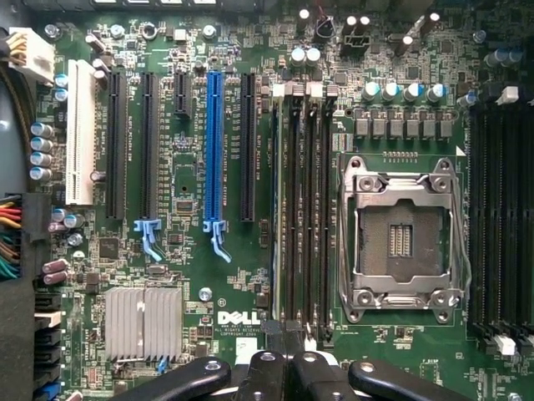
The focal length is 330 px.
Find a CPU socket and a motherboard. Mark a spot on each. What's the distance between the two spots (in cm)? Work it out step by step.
CPU socket: pixel (397, 261), depth ≈ 20.4 cm
Motherboard: pixel (245, 171), depth ≈ 20.1 cm
Offset in the image plane ≈ 10.9 cm
Depth offset = 20.4 - 20.1 = 0.3 cm
Distance = √(offset in the image plane² + depth offset²) = √(10.9² + 0.3²) = 10.9 cm
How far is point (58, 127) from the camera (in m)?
0.206
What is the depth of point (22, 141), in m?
0.206
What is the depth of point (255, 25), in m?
0.208
